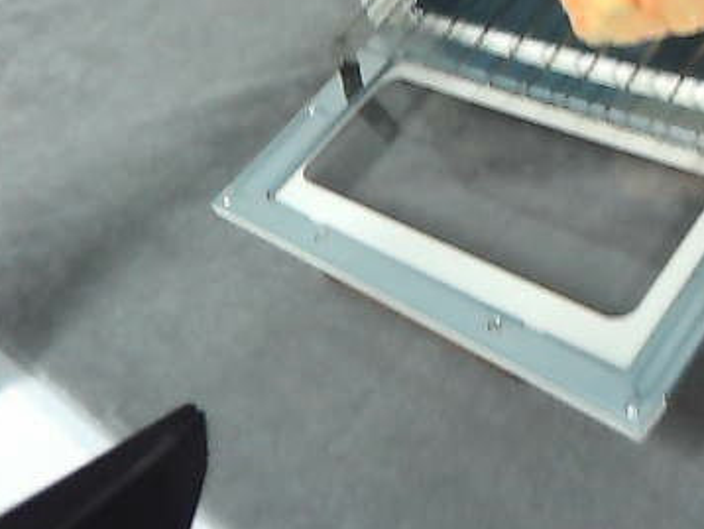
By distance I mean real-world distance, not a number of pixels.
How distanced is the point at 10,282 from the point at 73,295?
0.060 meters

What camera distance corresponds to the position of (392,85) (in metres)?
0.588

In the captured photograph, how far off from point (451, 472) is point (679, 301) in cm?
13.2

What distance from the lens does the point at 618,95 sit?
44.3cm

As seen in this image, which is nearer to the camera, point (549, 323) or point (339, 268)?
point (549, 323)

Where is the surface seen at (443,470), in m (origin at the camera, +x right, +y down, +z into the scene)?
(0.043, 0.096, 0.415)

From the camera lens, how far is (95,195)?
648mm

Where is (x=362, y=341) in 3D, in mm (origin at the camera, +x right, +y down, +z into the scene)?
(6, 41, 478)

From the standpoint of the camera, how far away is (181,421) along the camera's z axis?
0.120 meters

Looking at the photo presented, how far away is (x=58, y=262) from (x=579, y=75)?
364 mm

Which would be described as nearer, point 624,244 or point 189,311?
point 624,244

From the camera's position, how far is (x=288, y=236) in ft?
1.610

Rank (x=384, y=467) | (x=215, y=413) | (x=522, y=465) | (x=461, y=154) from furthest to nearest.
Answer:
(x=461, y=154), (x=215, y=413), (x=384, y=467), (x=522, y=465)

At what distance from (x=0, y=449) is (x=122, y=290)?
0.111 meters

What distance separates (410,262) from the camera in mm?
450

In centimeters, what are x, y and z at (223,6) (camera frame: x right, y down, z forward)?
(-10.3, -20.8, 72.5)

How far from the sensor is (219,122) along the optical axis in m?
0.640

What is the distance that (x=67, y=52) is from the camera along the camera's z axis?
0.779 metres

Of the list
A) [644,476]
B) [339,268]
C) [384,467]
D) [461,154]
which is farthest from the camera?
[461,154]

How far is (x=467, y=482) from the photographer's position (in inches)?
16.01

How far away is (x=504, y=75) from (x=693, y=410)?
0.221 meters

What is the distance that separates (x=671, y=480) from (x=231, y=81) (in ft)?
1.426

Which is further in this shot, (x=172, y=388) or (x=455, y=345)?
(x=172, y=388)
